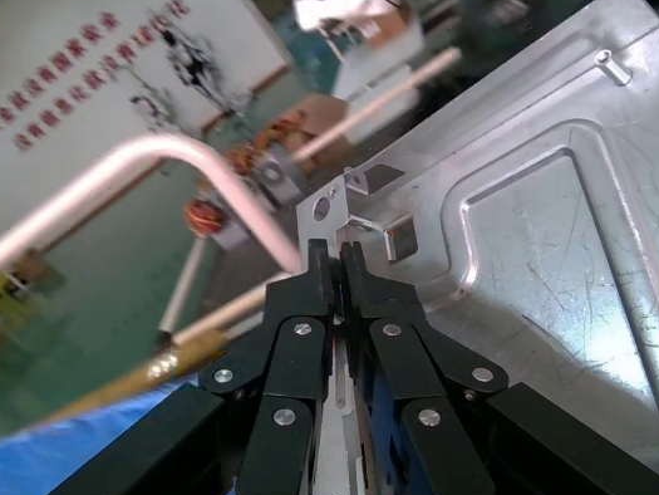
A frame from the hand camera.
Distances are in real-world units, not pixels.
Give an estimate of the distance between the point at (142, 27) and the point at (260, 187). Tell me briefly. Looks like 22.3 feet.
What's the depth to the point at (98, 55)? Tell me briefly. 24.1 feet.
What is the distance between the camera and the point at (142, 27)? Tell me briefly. 23.9 feet from the camera.
